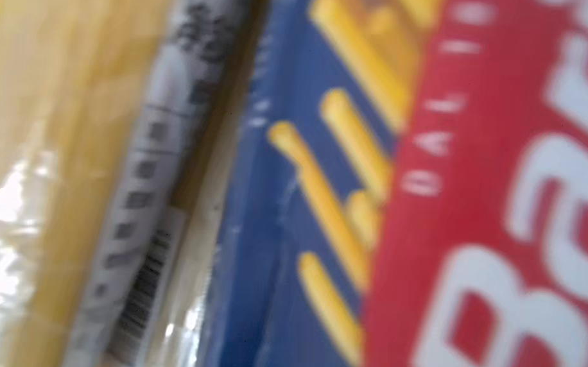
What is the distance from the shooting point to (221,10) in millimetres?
73

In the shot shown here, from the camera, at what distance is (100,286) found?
0.247 feet

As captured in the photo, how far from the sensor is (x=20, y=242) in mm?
70

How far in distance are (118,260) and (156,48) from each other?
0.035 metres

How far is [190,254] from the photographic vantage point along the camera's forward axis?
0.301ft

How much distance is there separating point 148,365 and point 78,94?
0.056 metres

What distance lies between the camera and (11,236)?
7.0cm

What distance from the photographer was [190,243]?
91mm

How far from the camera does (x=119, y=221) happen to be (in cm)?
7.4

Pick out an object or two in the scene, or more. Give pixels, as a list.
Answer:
- Barilla pack [299,341]

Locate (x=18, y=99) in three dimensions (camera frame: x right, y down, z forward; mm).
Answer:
(-42, -12, 68)

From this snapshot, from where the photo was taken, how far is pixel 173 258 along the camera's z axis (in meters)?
0.092

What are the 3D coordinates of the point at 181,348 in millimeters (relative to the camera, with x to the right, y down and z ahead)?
(-24, 33, 92)

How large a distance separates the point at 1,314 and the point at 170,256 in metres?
0.030

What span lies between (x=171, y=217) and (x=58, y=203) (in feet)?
0.081
